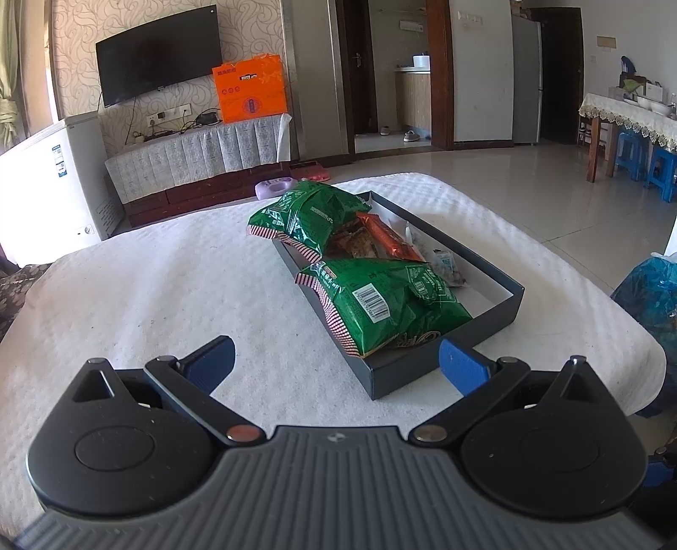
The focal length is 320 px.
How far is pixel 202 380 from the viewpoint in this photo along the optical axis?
0.348 ft

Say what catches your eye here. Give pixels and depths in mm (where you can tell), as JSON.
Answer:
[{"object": "white cloth", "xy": [169, 296], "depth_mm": 370}, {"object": "orange-red bar", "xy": [387, 241], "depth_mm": 309}, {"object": "blue bag", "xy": [652, 296]}, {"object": "clear packet", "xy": [444, 265]}, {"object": "dark grey box", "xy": [504, 307], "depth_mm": 248}, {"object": "TV cabinet", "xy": [199, 148], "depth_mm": 1677}]

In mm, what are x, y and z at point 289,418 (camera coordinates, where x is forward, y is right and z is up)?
(222, -37, -119)

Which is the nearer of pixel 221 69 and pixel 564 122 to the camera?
pixel 221 69

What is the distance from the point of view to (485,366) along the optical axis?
96 millimetres

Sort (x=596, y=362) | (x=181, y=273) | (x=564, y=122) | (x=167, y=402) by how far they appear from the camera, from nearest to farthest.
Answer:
(x=167, y=402) → (x=596, y=362) → (x=181, y=273) → (x=564, y=122)

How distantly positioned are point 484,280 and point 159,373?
0.31m

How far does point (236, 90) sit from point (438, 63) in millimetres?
1801

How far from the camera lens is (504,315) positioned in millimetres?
257

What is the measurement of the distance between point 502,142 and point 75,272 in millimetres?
3435

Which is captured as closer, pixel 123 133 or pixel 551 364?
pixel 551 364

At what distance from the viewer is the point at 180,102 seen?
182.5 centimetres

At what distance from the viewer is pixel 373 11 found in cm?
276.0

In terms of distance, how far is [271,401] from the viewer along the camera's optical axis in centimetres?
23.7

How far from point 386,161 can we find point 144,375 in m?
2.53

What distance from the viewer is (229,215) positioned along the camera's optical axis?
0.57 meters

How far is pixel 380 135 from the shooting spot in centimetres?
334.6

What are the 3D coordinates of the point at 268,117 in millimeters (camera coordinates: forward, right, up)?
(1697, -405, 866)
